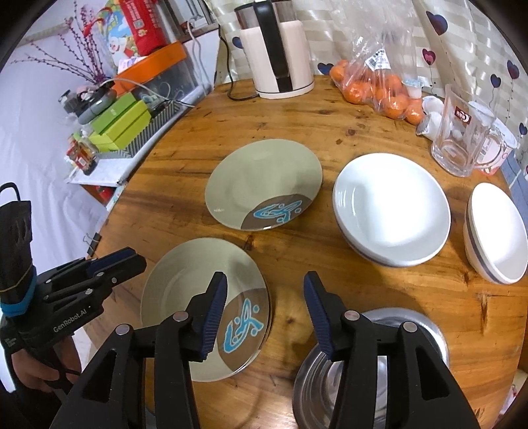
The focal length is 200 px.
Hey, how wide's the plate @ (263, 185)?
Answer:
Around 14.8 cm, I'd say.
How far into the scene is the white bowl @ (391, 209), counting from the camera?
Answer:
Roughly 17.1 cm from the viewpoint.
If you measured from the camera, would the white electric kettle @ (276, 81) or the blue drawing @ (246, 322) be closer?
Answer:
The blue drawing, by the look of it.
Please report the distance between the lens and the plate @ (263, 185).
Answer:
The plate @ (263, 185) sits about 25.2 cm away.
